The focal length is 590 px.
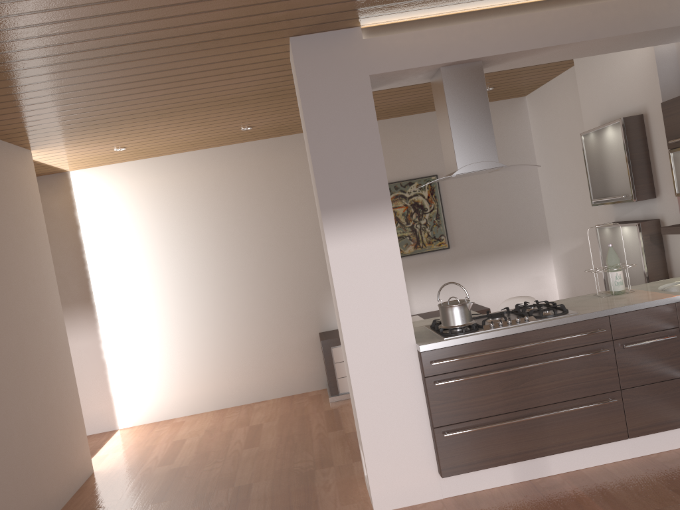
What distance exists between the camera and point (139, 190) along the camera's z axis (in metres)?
6.06

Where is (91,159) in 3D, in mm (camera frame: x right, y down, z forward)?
(-2353, -910, 5586)

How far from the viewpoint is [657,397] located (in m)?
3.36

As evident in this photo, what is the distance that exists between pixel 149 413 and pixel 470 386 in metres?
4.03

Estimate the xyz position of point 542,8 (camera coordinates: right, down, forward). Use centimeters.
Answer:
(116, -141, 337)

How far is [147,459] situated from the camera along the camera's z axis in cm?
498

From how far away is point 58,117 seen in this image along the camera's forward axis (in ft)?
13.1

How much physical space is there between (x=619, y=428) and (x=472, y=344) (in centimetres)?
99

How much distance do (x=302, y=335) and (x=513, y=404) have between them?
323cm

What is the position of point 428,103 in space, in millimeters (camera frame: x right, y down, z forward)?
(871, -1490, 5783)

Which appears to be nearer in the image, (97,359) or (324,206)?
(324,206)

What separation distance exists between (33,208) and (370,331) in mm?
3027

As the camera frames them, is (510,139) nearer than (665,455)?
No

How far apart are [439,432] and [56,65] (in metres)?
2.82

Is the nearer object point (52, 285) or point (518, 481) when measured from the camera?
point (518, 481)

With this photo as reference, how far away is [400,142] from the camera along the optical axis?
20.5 feet

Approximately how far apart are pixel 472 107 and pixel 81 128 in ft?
9.41

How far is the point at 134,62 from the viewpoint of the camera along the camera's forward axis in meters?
3.19

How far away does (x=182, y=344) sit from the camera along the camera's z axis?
20.1 ft

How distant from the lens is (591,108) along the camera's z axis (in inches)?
189

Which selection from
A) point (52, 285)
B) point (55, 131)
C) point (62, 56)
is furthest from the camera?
point (52, 285)

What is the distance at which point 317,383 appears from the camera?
20.5 feet

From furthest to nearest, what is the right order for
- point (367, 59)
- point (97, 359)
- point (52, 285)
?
point (97, 359) → point (52, 285) → point (367, 59)
